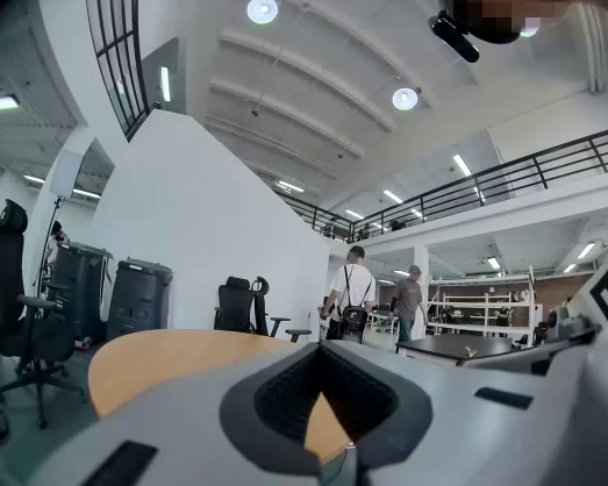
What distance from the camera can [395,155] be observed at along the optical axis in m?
5.428

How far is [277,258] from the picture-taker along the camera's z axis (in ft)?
9.828

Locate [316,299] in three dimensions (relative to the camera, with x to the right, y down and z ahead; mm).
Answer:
(238, 1087, 3255)

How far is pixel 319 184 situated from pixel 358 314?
7.820m

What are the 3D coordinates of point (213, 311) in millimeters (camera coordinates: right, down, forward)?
(-1320, 961, 2295)

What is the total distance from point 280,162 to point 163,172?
580.6 centimetres

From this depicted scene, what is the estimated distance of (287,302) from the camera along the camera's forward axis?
9.624 feet

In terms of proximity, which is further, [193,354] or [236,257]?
[236,257]

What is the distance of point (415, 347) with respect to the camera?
1.207 metres

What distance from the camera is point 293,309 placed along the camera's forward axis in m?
2.962

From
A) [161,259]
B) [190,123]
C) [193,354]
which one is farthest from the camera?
[190,123]

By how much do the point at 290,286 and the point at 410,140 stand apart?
19.399ft

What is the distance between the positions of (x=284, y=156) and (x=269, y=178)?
4.904ft

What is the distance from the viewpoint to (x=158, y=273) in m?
1.540

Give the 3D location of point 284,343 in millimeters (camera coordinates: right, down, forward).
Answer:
(-126, 599, 953)

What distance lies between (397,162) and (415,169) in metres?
0.879

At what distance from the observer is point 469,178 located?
3513 millimetres

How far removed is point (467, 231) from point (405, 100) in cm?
304.2

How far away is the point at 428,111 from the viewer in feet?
12.831

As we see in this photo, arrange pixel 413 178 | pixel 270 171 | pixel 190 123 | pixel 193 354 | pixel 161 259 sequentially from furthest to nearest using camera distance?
pixel 270 171, pixel 413 178, pixel 190 123, pixel 161 259, pixel 193 354

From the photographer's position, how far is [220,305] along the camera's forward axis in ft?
7.213

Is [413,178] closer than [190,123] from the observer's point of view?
No

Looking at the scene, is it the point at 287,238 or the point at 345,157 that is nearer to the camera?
the point at 287,238
